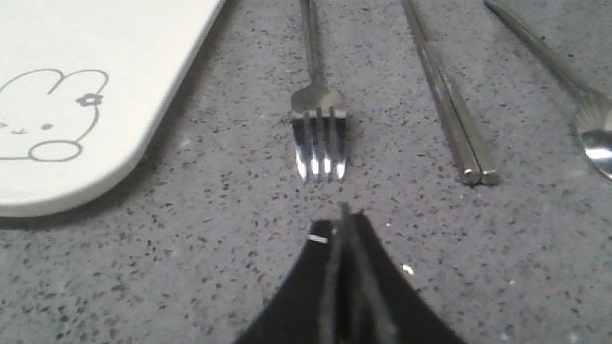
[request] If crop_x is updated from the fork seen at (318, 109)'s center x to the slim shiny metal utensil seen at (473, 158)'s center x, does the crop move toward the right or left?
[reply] right
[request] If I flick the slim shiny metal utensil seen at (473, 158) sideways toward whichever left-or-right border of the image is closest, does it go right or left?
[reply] right
